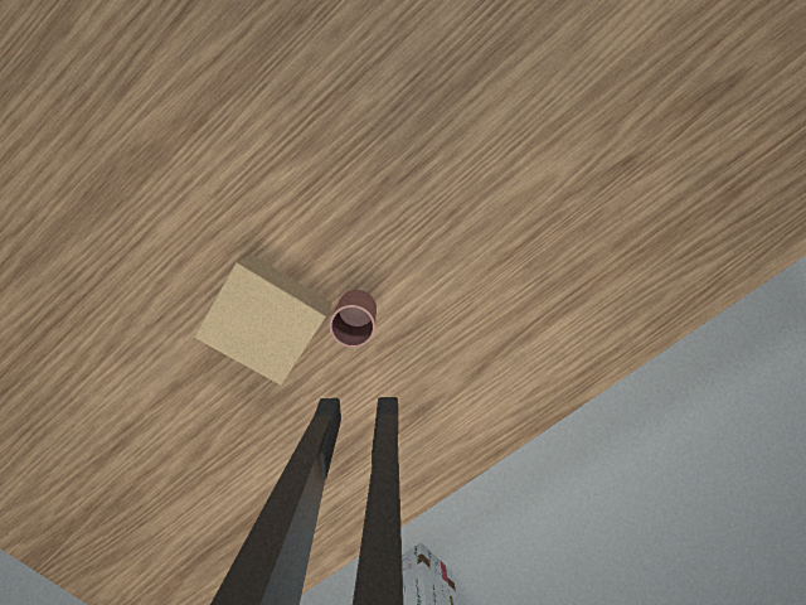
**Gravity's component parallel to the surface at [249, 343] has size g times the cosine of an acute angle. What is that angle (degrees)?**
Around 90 deg.

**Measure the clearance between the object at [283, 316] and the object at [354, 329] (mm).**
Around 4 mm.

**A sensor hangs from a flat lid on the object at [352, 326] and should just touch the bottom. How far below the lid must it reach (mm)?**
Around 41 mm.

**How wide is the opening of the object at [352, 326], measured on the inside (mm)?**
Around 31 mm.

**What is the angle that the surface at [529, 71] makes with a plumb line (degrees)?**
Around 90 deg.

